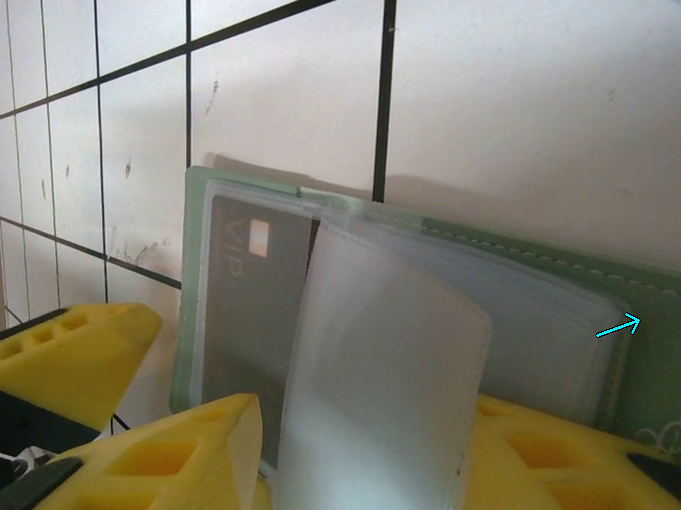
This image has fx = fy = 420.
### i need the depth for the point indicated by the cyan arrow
7.3 centimetres

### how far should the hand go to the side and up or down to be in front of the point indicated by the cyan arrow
right by 5.1 centimetres, up by 3.0 centimetres

